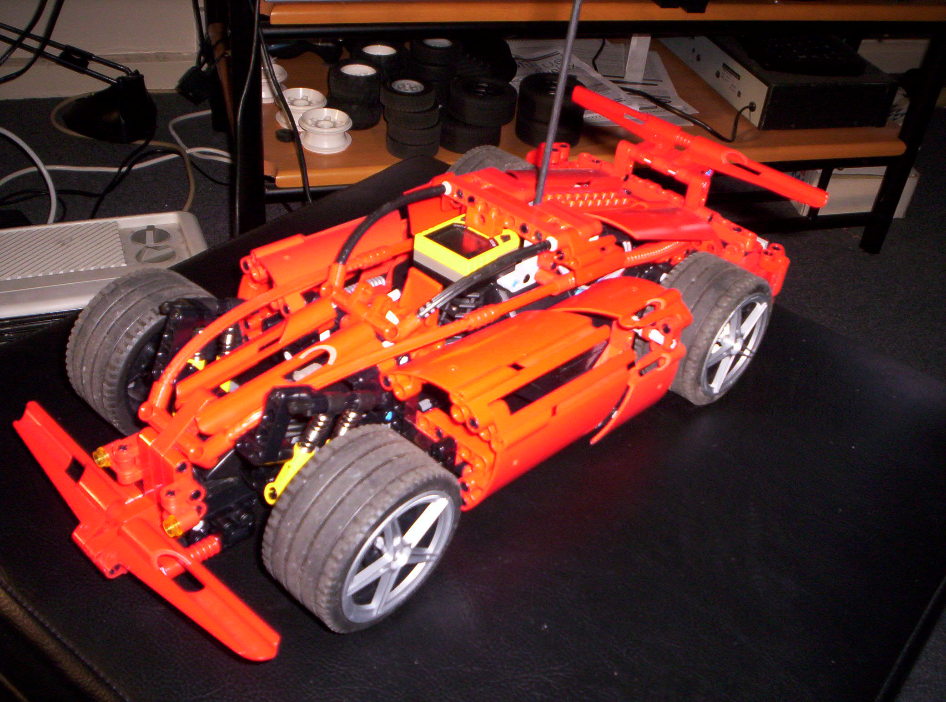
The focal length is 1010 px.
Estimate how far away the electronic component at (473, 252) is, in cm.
45.3
